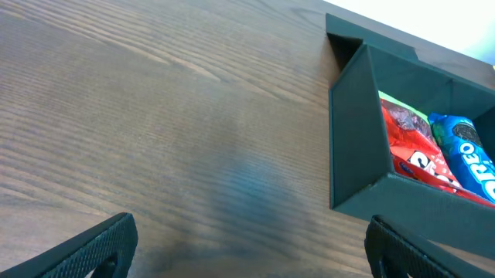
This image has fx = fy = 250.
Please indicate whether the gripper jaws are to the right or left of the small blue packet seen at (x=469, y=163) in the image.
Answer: Left
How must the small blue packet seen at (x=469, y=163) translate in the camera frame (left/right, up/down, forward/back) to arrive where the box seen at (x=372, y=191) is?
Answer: Left: 14.6cm / down: 1.6cm / back: 7.5cm
